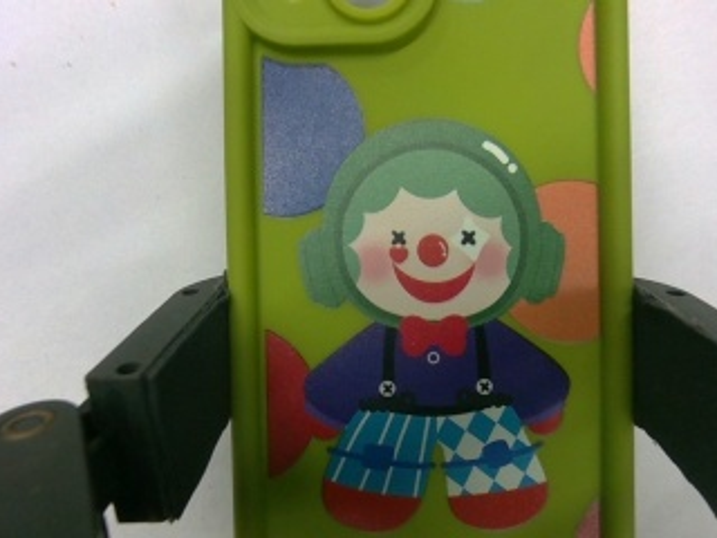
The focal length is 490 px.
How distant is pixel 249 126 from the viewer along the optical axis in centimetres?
8.4

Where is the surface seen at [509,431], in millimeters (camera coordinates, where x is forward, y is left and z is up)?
(82, -26, -28)

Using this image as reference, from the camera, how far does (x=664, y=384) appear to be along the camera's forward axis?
0.244 ft

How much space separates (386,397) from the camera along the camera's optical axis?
0.274 ft

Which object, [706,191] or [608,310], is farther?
[706,191]

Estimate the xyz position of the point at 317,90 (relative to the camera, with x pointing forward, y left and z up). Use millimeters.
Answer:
(83, 7, 30)

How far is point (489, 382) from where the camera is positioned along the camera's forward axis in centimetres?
8.3

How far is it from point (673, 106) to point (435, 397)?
0.331 ft

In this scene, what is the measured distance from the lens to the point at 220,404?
0.081 metres

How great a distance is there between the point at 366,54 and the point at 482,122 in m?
0.023

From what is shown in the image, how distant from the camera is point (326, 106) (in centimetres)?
8.3

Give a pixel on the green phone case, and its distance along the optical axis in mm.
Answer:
(426, 279), 82 mm

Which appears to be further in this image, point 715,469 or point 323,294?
point 323,294

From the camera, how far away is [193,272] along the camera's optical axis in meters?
0.122

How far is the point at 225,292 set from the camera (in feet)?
0.280

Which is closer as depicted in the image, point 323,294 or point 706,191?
point 323,294

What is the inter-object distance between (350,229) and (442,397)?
0.108 feet
